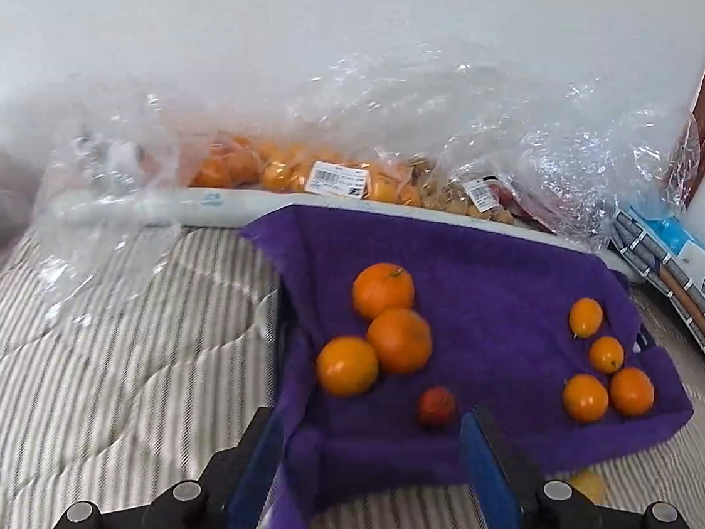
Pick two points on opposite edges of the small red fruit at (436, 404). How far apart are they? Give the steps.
Physical size ≈ 2.4 cm
Endpoints: (436, 386), (436, 427)
Size in pixels = 427 - 386 = 41 px
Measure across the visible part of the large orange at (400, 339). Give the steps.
Physical size ≈ 4.1 cm
Endpoints: (386, 309), (416, 370)
Size in pixels = sqrt((416 - 386)^2 + (370 - 309)^2) = 68 px
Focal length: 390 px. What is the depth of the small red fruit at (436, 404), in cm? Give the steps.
Distance = focal length * physical size / size in pixels = 390 * 2.4 / 41 = 22.8 cm
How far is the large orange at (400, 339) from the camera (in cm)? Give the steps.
Distance = focal length * physical size / size in pixels = 390 * 4.1 / 68 = 23.5 cm
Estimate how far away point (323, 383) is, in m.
0.212
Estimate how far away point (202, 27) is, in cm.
30.0
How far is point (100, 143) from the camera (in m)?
0.235
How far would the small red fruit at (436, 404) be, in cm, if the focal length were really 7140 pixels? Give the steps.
Distance = focal length * physical size / size in pixels = 7140 * 2.4 / 41 = 418.0 cm
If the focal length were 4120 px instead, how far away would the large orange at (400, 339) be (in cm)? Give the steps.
Distance = focal length * physical size / size in pixels = 4120 * 4.1 / 68 = 248.4 cm
